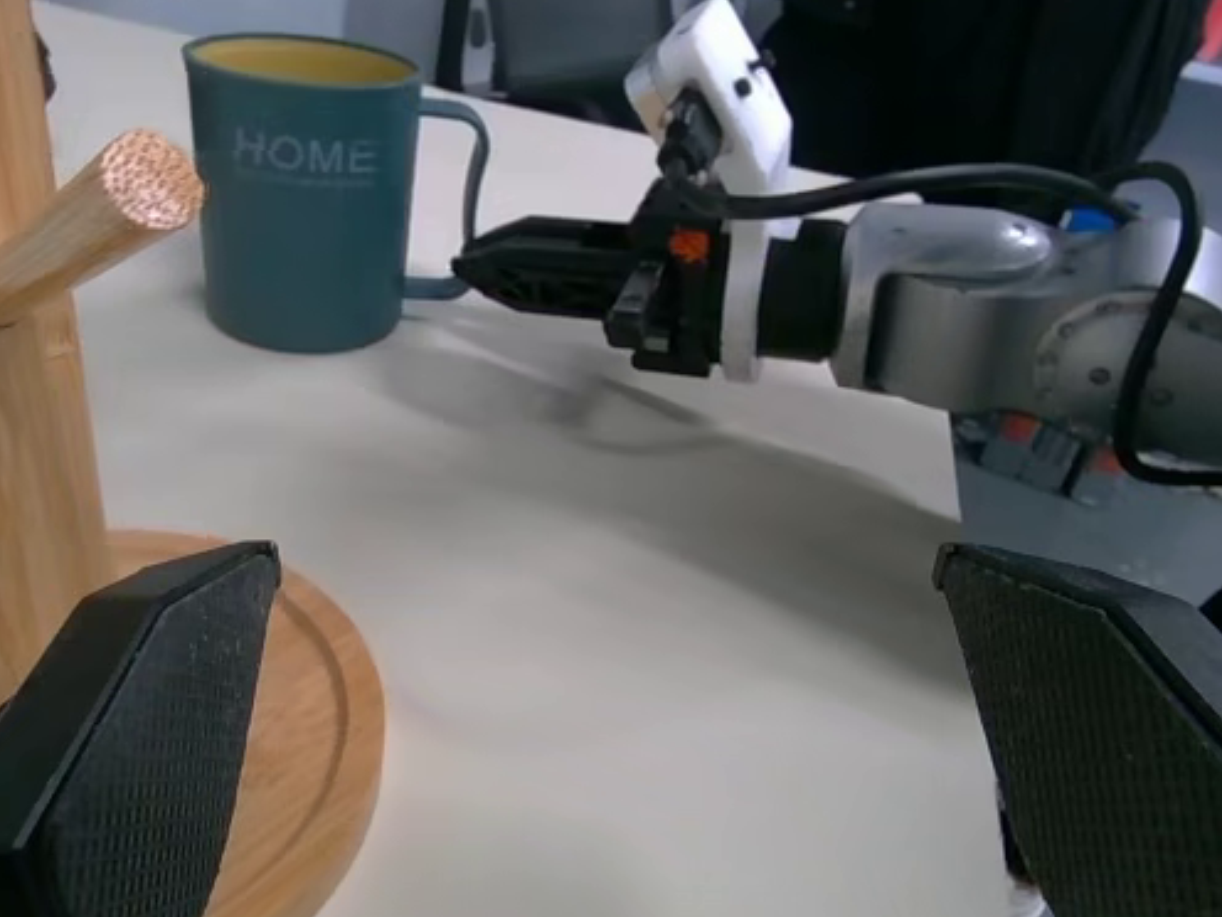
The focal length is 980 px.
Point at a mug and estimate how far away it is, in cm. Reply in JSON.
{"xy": [306, 122], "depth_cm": 31.2}
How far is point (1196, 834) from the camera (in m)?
0.064
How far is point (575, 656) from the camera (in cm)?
25.2
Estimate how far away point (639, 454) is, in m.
0.340
